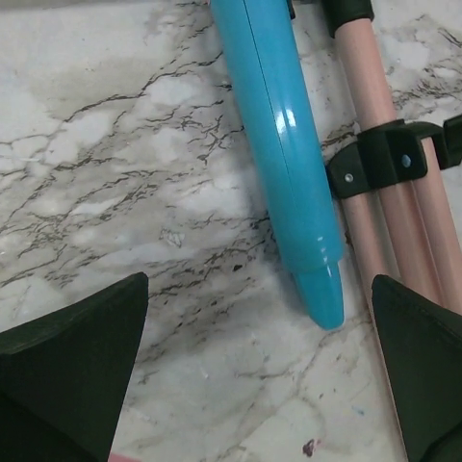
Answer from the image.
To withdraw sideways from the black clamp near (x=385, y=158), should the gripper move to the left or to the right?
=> left
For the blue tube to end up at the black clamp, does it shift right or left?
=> right
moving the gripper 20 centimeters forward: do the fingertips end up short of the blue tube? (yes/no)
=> no
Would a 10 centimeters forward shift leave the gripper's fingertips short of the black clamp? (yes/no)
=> no
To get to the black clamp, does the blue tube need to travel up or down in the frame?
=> down
